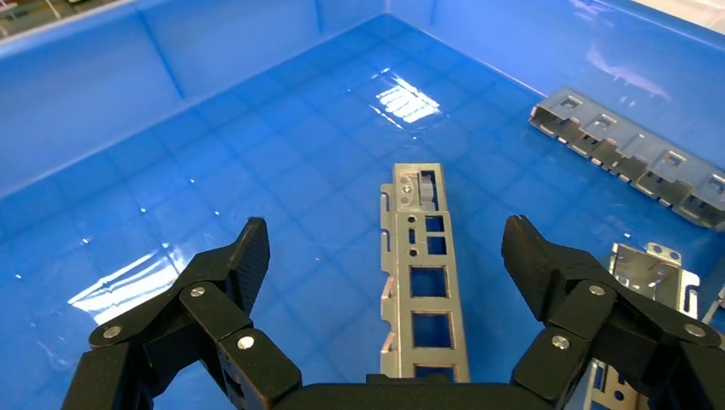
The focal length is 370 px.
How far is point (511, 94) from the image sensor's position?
270 mm

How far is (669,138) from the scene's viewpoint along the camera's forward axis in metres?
0.22

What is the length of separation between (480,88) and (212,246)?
214 millimetres

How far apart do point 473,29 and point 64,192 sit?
302 millimetres

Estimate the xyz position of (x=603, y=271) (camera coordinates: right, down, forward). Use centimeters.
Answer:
(7.5, 1.9, 11.6)

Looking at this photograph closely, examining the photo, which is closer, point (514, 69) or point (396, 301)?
point (396, 301)

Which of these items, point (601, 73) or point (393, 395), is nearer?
point (393, 395)

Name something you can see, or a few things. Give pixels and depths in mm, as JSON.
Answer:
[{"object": "bin", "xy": [170, 77], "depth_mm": 246}]

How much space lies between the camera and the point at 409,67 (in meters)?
0.29

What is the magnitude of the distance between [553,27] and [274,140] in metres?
0.20

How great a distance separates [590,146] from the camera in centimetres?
22.9

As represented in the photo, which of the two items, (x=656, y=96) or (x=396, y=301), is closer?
(x=396, y=301)

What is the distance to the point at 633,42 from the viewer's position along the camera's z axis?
0.697 feet

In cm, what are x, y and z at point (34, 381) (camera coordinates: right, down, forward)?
(-14.5, 7.6, 16.3)

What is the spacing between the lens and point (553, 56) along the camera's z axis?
0.25 m

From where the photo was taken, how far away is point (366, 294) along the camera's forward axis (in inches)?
7.28

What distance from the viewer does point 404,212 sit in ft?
0.60

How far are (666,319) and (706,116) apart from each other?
0.18m
